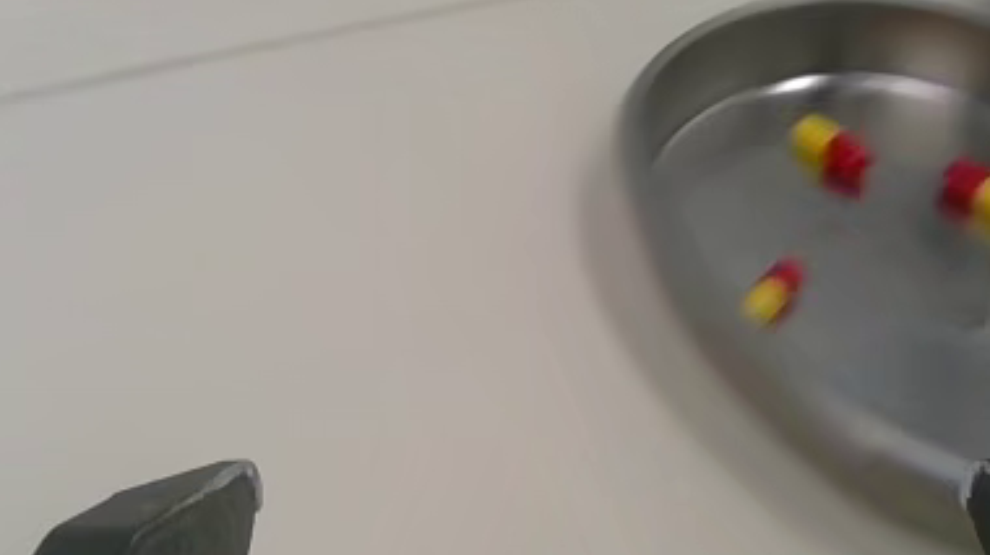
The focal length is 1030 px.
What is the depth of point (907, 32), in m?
0.256
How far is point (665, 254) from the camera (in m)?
0.204
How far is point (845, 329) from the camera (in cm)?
20.5
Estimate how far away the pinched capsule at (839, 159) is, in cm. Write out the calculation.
Actual size ≈ 2.1 cm
Endpoints: (801, 121), (863, 183)
Size in pixels = √((863 − 801)² + (183 − 121)²) = 88 px
Distance = focal length × actual size ÷ size in pixels = 1030 × 2.1 ÷ 88 = 24.6 cm
